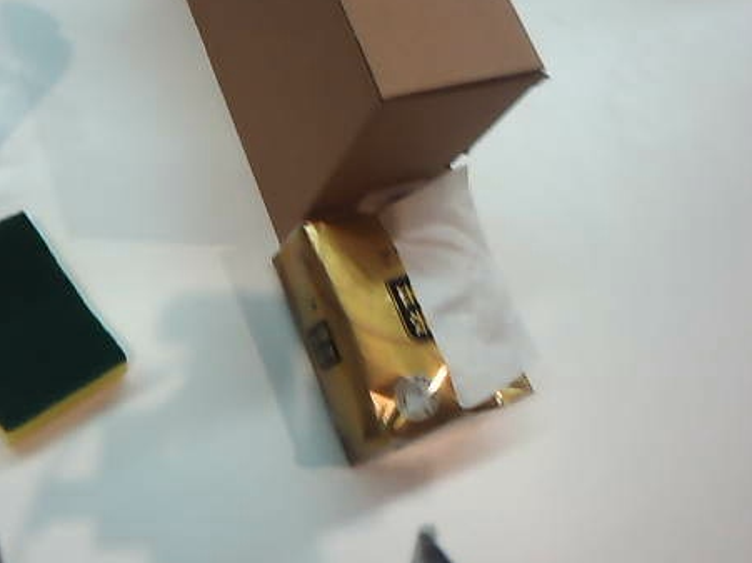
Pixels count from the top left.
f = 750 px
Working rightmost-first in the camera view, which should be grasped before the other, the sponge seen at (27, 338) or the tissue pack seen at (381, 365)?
the tissue pack
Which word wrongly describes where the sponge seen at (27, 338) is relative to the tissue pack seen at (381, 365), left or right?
right
